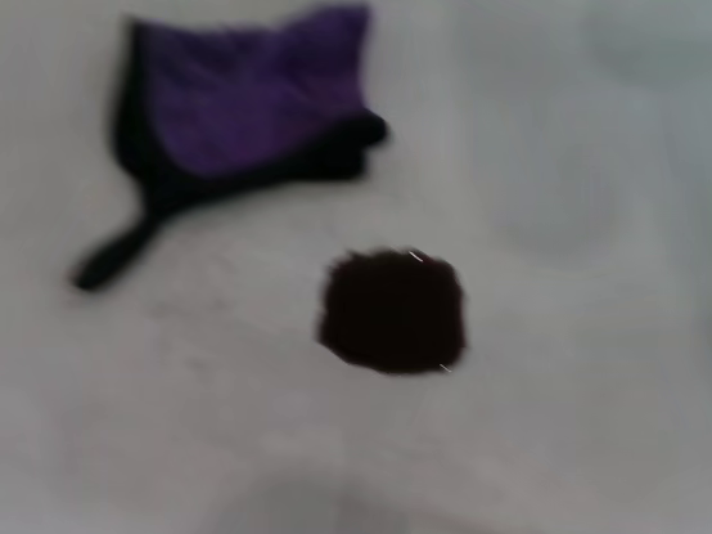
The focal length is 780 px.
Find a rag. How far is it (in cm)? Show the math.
Location: (244, 104)
Edges: (116, 155), (385, 133)
Size in pixels = √((385 - 116)² + (155 - 133)²) = 270 px
Real size ≈ 12.4 cm
Distance from the camera = focal length · real size / size in pixels = 780 · 12.4 / 270 = 35.8 cm
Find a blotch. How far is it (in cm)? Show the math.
Location: (392, 312)
Edges: (321, 311), (464, 311)
Size in pixels = 464 - 321 = 143 px
Real size ≈ 6.2 cm
Distance from the camera = focal length · real size / size in pixels = 780 · 6.2 / 143 = 33.8 cm
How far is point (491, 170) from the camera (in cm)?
37.8
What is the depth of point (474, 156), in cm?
38.0
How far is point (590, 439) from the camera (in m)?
0.327
